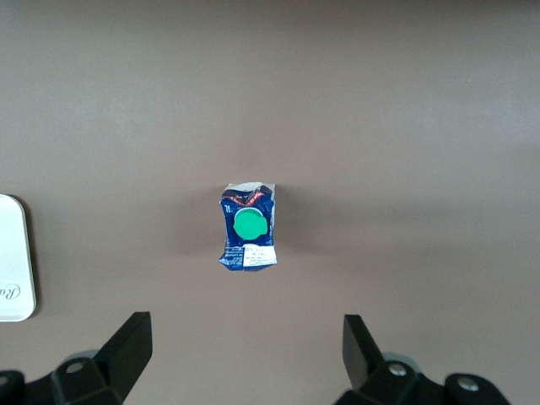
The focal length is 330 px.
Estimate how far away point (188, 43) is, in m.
0.49
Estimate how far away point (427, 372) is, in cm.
58.7
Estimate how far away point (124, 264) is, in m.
0.55
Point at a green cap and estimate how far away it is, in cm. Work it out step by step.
Pixel: (250, 225)
Edge pixels: (242, 208), (256, 237)
Size in the image = sqrt((256 - 242)^2 + (237 - 208)^2) = 32 px
True size ≈ 3.3 cm
Depth = focal length * true size / size in the image = 330 * 3.3 / 32 = 34.0 cm
